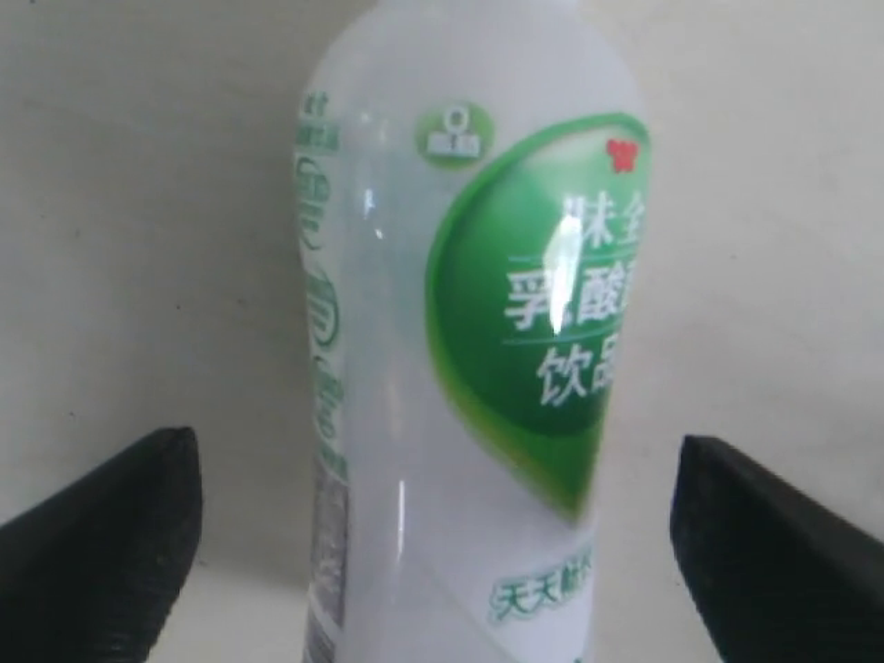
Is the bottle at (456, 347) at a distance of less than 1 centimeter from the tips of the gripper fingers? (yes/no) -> no
